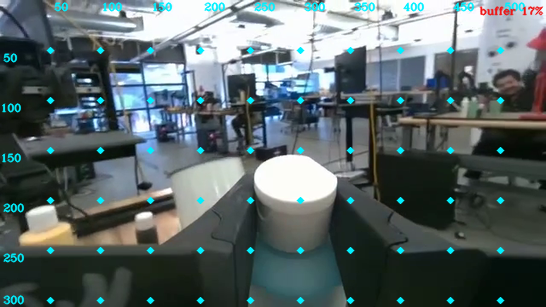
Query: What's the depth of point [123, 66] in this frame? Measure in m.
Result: Around 5.25 m.
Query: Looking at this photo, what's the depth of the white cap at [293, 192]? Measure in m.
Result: 0.09 m.
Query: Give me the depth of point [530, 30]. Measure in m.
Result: It's about 2.73 m away.
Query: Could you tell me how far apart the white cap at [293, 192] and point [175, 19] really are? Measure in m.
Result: 5.68 m or so.
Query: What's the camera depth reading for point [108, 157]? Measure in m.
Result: Roughly 1.00 m.
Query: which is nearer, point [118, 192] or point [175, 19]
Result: Point [118, 192], I think.
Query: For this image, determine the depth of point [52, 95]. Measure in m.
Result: Roughly 0.39 m from the viewpoint.
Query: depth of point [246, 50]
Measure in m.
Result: Close to 5.64 m.
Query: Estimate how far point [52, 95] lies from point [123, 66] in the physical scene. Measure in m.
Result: Straight line: 5.69 m.
